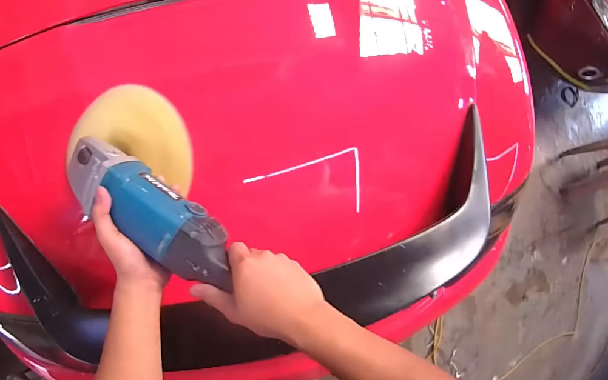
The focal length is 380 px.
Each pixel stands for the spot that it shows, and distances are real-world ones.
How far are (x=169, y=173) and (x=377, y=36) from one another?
1.306 meters

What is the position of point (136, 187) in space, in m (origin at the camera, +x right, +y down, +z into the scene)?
(-0.198, -0.003, 0.414)

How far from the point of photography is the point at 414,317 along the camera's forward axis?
0.862m

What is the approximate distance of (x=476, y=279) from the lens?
0.916 meters

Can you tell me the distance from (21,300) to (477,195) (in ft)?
3.239

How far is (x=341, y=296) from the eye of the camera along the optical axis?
0.569 metres

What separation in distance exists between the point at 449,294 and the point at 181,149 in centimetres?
73.6

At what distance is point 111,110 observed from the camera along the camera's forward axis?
503 millimetres

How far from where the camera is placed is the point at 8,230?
0.516 metres

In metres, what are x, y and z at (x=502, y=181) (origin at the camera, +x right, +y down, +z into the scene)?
(0.515, -0.023, 0.869)

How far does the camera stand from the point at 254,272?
382 millimetres

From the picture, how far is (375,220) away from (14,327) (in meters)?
0.843

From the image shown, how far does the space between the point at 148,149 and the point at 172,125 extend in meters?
0.050

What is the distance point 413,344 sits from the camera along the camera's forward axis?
138.4 cm

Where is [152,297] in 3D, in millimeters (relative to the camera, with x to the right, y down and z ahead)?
(-184, 134, 421)

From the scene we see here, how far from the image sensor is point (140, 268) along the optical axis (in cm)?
41.2

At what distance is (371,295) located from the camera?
22.82 inches

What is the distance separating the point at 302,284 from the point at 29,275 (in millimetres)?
472
